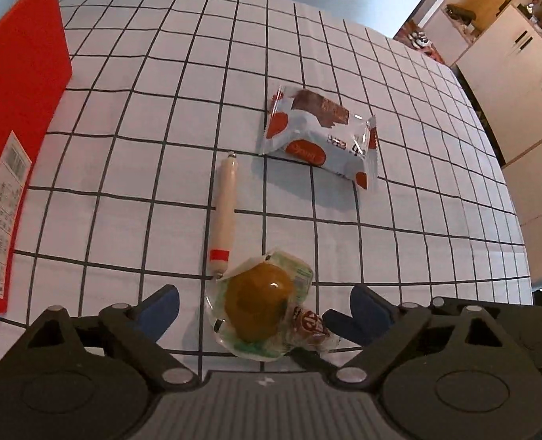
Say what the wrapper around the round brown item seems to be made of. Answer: Clear plastic
Depth of the wrapped round brown pastry at [258, 305] from the viewer in millimeters? Answer: Roughly 144 mm
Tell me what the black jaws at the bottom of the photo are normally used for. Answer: Gripping and picking up objects
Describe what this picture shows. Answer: A black gripper reaches over a white surface with a dark grid pattern, where a few wrapped food items lie near a red object at the left edge.
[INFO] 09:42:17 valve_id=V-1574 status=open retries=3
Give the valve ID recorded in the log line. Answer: The valve ID is V-1574.
